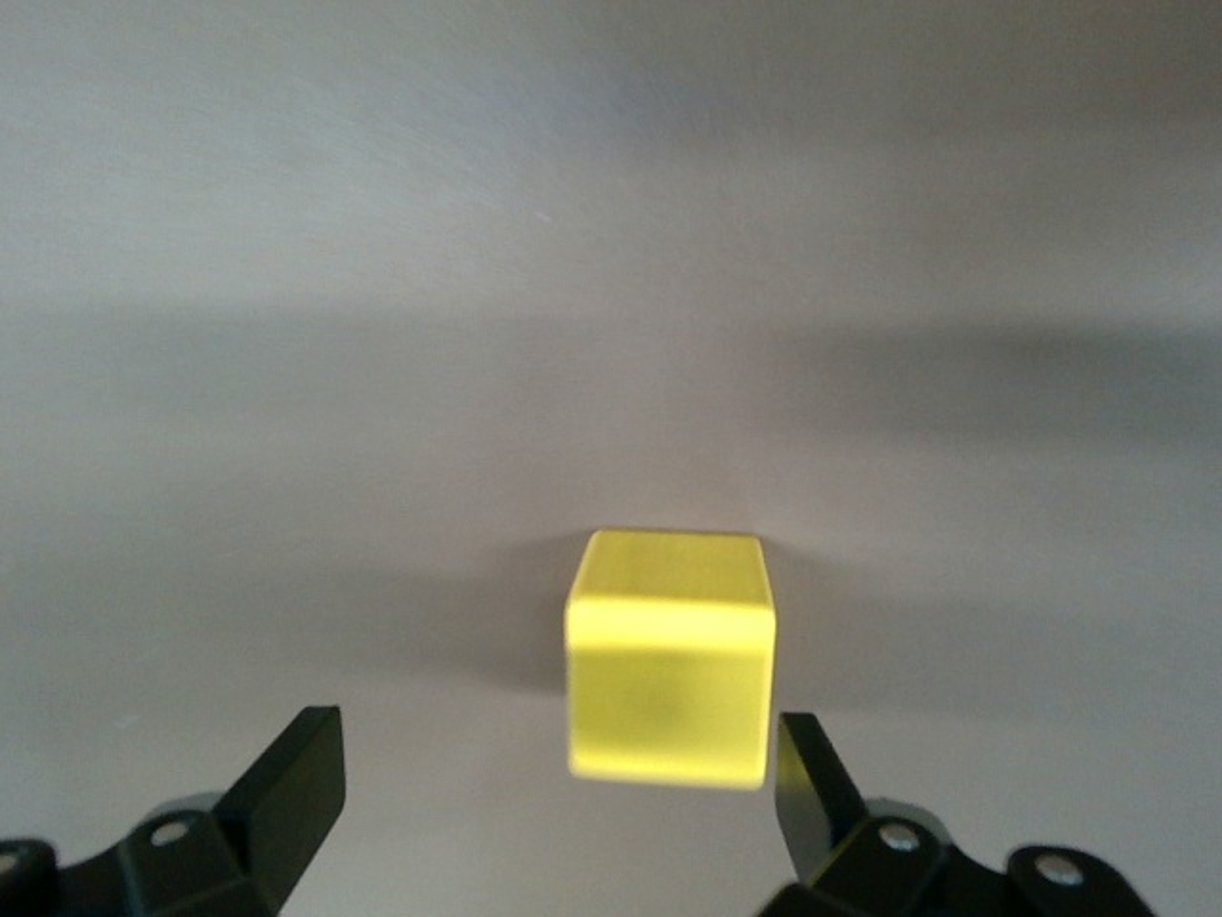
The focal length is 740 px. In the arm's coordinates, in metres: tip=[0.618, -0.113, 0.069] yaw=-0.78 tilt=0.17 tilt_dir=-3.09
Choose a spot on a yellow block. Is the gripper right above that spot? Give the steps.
Yellow block: pixel (669, 616)
Spot straight below the gripper: (581, 679)
Error right in the picture ≈ 0.022 m
Error up in the picture ≈ 0.018 m
Picture right, in the arm's axes = (cos(yaw), sin(yaw)) = (cos(-0.78), sin(-0.78)) = (0.711, -0.703)
Picture up, in the arm's axes = (-sin(yaw), cos(yaw)) = (0.703, 0.711)
Move = error right * picture right + error up * picture up = 0.022 * (0.711, -0.703) + 0.018 * (0.703, 0.711) = (0.028, -0.003) m
Target = tip + move = (0.618, -0.113) + (0.028, -0.003) = (0.646, -0.116) m
Length of the move = sqrt(0.028^2 + (-0.003)^2) = 0.028 m
Lined up (within 0.02 m)? 0.028 >= 0.02, so no
